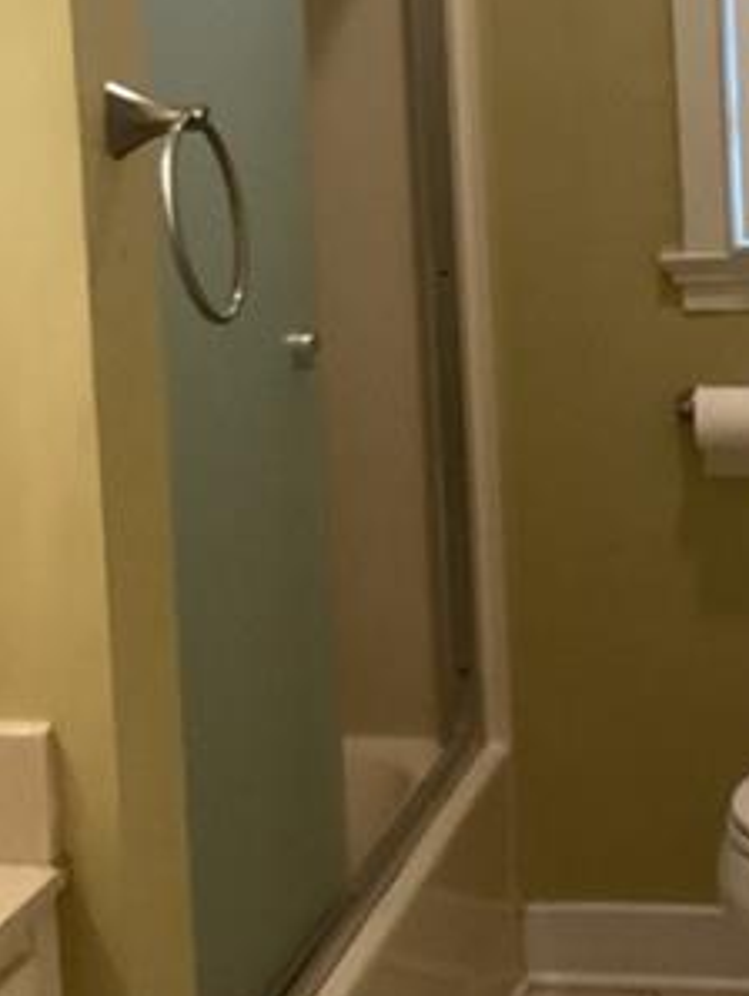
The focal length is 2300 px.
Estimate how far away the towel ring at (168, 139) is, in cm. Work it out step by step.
Endpoints: (110, 82), (239, 319)
True size ≈ 19.5 cm
Size in pixels = √((239 - 110)² + (319 - 82)²) = 270 px
Distance from the camera = focal length · true size / size in pixels = 2300 · 19.5 / 270 = 166.1 cm
